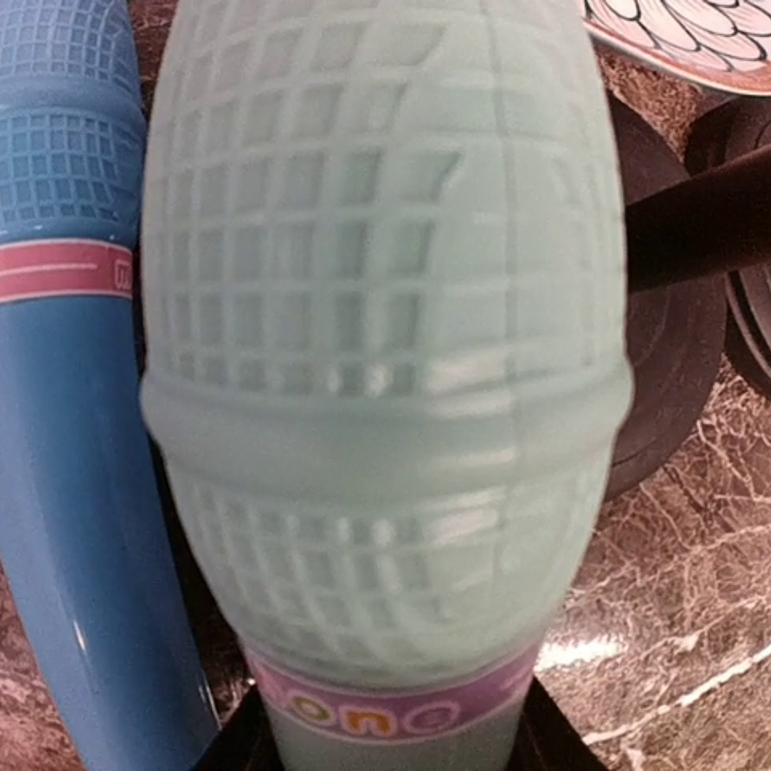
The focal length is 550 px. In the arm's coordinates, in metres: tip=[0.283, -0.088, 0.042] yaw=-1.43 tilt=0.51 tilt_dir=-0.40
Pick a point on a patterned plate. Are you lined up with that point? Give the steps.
Patterned plate: pixel (744, 47)
Where the gripper would land: (359, 619)
Gap right in the picture ≈ 0.124 m
Gap up in the picture ≈ 0.162 m
Picture right, in the arm's axes = (cos(yaw), sin(yaw)) = (cos(-1.43), sin(-1.43)) = (0.140, -0.990)
Picture up, in the arm's axes = (-sin(yaw), cos(yaw)) = (0.990, 0.140)
Move = gap right * picture right + gap up * picture up = 0.124 * (0.140, -0.990) + 0.162 * (0.990, 0.140) = (0.178, -0.100) m
Goal = tip + move = (0.283, -0.088) + (0.178, -0.100) = (0.461, -0.188) m
Distance to move = sqrt(0.178^2 + (-0.100)^2) = 0.204 m
Lined up (within 0.02 m)? 0.204 >= 0.02, so no
